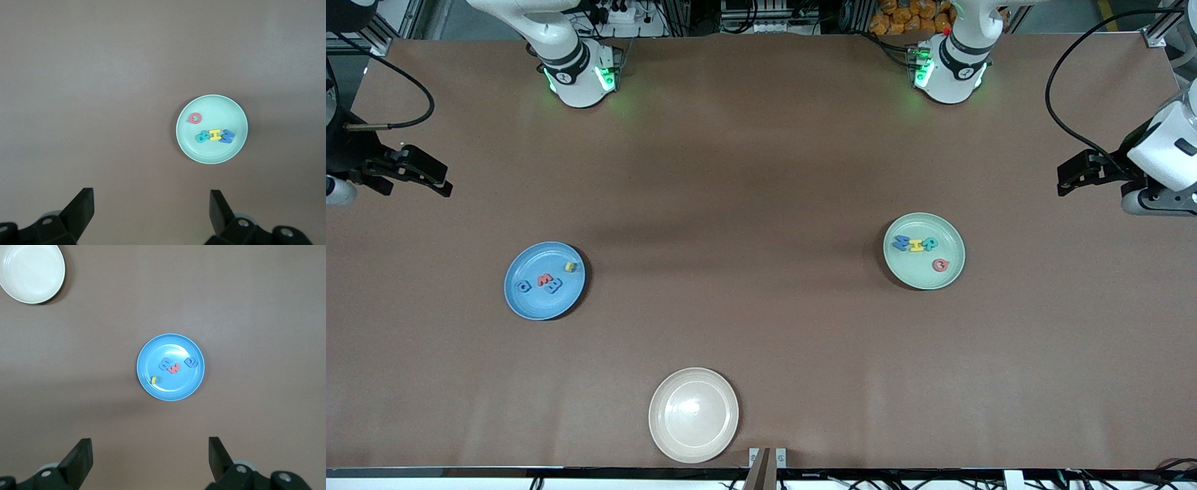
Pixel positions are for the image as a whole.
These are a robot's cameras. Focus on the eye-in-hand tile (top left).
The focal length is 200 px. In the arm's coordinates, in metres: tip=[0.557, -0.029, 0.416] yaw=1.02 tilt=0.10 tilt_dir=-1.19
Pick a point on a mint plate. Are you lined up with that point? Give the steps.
Mint plate: at (211, 154)
Going straight down, the gripper lands at: (169, 122)
Error right in the image ≈ 0.124 m
Error up in the image ≈ -0.096 m
Image right, in the arm's axes = (cos(yaw), sin(yaw)) = (cos(1.02), sin(1.02)) = (0.523, 0.852)
Image up, in the arm's axes = (-sin(yaw), cos(yaw)) = (-0.852, 0.523)
Move = error right * image right + error up * image up = 0.124 * (0.523, 0.852) + (-0.096) * (-0.852, 0.523) = (0.147, 0.055) m
Goal = tip + move = (0.557, -0.029) + (0.147, 0.055) = (0.704, 0.026) m
Distance to move = sqrt(0.147^2 + 0.055^2) = 0.157 m
Lined up (within 0.02 m)? 0.157 >= 0.02, so no
